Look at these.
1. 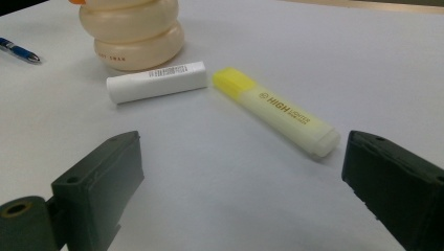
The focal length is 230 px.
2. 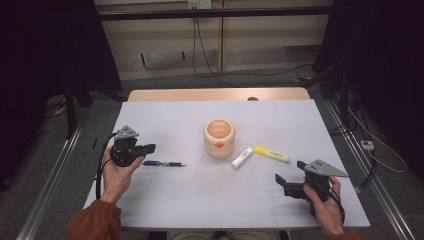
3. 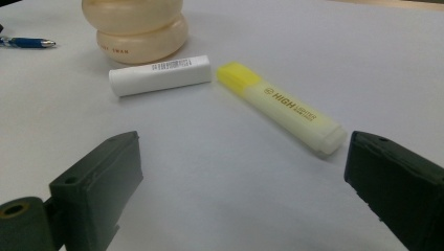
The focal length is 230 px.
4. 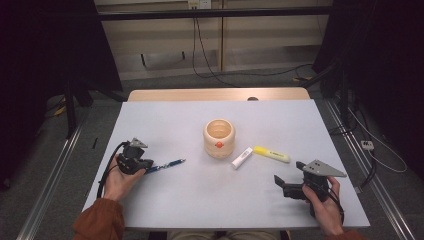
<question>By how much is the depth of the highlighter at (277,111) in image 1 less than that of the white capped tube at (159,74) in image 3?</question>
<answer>1.2 inches</answer>
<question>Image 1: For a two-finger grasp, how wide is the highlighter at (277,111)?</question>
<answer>0.8 inches</answer>
